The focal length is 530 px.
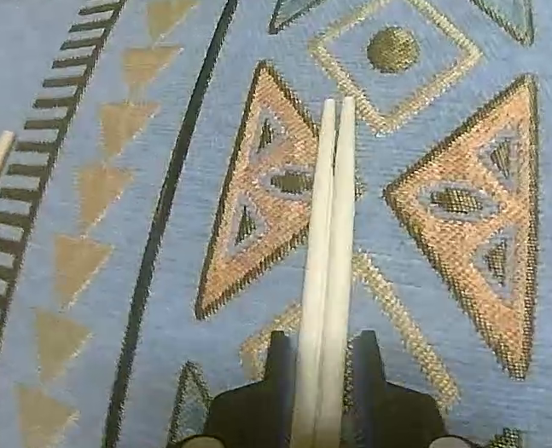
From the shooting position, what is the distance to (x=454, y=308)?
0.12 m

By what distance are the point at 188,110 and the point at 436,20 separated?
0.295 ft

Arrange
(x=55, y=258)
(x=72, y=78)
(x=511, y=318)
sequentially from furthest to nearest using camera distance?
(x=72, y=78)
(x=55, y=258)
(x=511, y=318)

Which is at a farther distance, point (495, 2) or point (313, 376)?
point (495, 2)

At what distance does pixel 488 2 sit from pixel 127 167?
0.14m

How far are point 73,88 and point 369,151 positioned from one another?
0.13 metres

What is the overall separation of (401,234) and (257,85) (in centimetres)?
7.3

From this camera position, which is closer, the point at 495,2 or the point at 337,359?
the point at 337,359

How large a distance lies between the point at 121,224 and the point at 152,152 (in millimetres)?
27

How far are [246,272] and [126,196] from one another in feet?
0.18

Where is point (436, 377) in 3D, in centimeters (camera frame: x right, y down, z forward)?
(3.9, 3.8, 12.0)

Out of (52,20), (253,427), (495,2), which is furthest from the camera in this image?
(52,20)

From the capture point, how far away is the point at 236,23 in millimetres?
189

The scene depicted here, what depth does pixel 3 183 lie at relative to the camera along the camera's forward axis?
0.20 metres

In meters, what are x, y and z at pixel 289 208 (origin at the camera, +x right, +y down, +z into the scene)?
(0.004, -0.005, 0.151)

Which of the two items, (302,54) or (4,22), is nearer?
(302,54)

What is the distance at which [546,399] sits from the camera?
10.9 cm

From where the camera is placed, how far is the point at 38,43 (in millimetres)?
235

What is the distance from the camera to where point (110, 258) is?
167 millimetres

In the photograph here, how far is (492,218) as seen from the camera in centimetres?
13.0

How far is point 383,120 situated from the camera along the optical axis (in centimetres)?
15.2

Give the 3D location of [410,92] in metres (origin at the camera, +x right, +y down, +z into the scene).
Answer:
(0.040, -0.040, 0.152)

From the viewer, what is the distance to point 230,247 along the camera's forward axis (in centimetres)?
15.3
